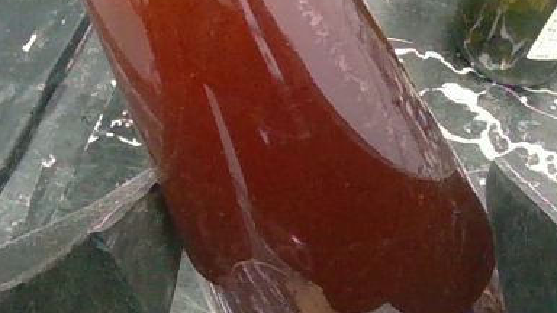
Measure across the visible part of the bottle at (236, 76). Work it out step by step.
Actual span ≈ 4.2 cm
Edge pixels: (136, 121), (370, 17)
Span in pixels = √((370 - 136)² + (121 - 17)²) = 256 px
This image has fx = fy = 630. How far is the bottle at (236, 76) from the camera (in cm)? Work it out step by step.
Depth = focal length · actual span / span in pixels = 630 · 4.2 / 256 = 10.3 cm
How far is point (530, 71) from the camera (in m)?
0.35
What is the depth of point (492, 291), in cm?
13.2
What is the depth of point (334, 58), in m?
0.10
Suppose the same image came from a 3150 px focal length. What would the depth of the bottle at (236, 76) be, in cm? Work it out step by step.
Depth = focal length · actual span / span in pixels = 3150 · 4.2 / 256 = 51.7 cm
